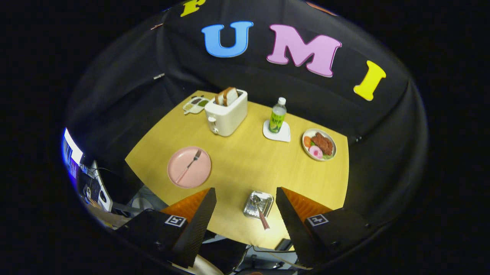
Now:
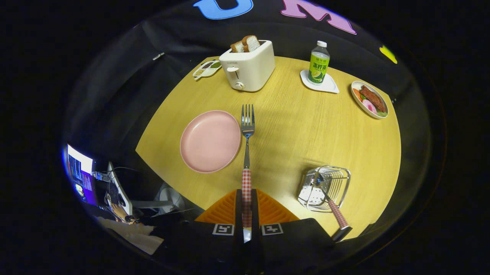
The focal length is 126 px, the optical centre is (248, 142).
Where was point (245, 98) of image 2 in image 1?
[218, 141]
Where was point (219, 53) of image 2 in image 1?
[208, 89]
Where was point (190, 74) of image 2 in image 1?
[181, 106]
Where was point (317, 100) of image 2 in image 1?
[270, 147]
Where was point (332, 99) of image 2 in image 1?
[282, 147]
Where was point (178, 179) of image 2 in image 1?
[162, 191]
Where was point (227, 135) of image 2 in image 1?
[200, 166]
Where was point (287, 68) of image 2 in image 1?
[256, 115]
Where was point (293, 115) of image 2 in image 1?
[248, 157]
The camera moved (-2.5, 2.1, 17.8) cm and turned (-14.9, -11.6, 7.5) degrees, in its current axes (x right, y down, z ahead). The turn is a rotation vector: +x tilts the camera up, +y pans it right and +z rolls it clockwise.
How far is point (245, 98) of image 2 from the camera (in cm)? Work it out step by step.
Same point in image 1: (218, 141)
Lens distortion: too large to triangulate
Depth by eye ~ 41.5 cm
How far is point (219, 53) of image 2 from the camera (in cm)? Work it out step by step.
Same point in image 1: (208, 89)
Lens distortion: too large to triangulate
Depth by eye ~ 61.8 cm
